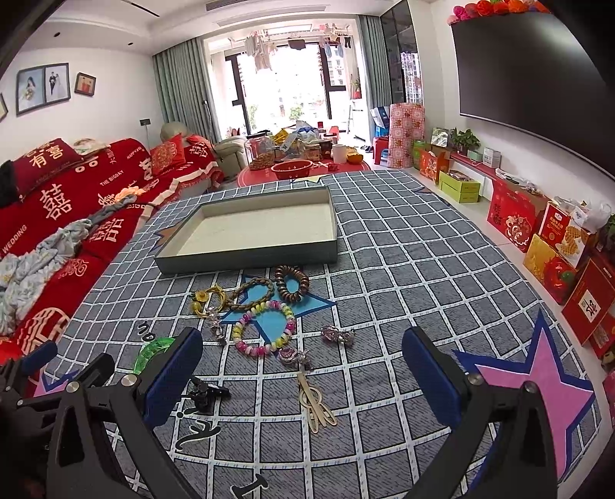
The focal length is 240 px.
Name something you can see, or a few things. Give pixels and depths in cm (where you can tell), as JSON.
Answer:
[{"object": "braided bracelet", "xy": [252, 293]}, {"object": "gold hairpin", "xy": [317, 403], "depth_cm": 16.9}, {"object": "small black clip", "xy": [204, 394], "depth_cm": 17.2}, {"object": "silver clip", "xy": [217, 326], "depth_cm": 24.0}, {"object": "pastel bead bracelet", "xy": [265, 328]}, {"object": "brown coil band", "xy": [291, 283]}]

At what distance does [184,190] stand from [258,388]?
1.798 metres

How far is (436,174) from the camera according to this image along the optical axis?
1885mm

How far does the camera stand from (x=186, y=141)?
7.621 ft

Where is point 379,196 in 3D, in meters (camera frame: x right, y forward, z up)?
(0.170, 0.479, 0.143)

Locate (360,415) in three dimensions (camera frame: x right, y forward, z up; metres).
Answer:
(0.047, 0.155, -0.122)

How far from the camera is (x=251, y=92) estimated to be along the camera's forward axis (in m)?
3.718

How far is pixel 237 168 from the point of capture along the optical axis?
8.245 ft

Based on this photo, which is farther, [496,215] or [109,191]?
[109,191]

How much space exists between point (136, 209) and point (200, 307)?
120.8 centimetres

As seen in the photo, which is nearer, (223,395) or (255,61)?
(223,395)

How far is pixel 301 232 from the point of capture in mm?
389

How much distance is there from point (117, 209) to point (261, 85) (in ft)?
13.294

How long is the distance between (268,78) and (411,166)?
3.303 metres

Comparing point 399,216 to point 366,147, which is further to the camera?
point 366,147

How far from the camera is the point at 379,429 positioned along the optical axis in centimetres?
14.2

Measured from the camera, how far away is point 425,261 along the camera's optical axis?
291 millimetres

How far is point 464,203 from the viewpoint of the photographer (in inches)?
62.27
